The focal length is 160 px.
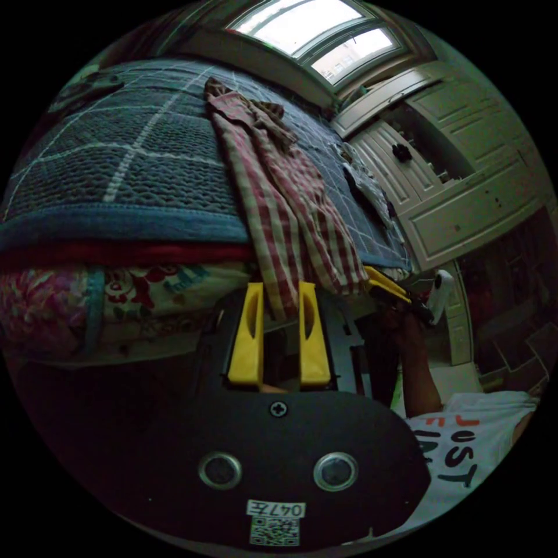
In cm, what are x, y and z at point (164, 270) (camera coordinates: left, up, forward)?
(8.9, 1.0, 10.6)

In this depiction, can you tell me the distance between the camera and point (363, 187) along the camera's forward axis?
1.832 feet

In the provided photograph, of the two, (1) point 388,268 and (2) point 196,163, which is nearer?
(2) point 196,163

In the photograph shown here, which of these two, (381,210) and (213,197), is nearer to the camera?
(213,197)

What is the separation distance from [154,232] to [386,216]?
2.836 ft

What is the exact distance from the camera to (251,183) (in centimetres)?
16.4

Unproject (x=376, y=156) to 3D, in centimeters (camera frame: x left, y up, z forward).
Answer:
(-81.3, 109.5, 100.8)

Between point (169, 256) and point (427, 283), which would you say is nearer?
point (169, 256)

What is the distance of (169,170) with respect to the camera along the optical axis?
0.393 ft

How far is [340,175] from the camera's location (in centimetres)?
59.5

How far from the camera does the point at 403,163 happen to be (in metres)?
0.86

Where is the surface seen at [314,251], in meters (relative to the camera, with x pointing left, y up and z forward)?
(-0.041, 0.040, 0.201)

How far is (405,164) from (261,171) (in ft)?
4.70

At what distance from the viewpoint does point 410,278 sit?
102.0 cm

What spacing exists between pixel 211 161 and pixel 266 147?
0.12 metres

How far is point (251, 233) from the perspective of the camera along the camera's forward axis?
154 mm

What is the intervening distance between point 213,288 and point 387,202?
1.20 metres

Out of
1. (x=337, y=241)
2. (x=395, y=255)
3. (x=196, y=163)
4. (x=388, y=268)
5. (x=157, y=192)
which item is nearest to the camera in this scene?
(x=157, y=192)

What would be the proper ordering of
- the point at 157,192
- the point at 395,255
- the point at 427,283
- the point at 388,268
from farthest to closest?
1. the point at 427,283
2. the point at 395,255
3. the point at 388,268
4. the point at 157,192

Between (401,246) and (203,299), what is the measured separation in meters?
1.28

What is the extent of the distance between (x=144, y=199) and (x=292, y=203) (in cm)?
16.7

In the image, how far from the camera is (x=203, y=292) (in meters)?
0.13

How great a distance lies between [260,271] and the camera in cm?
15.5
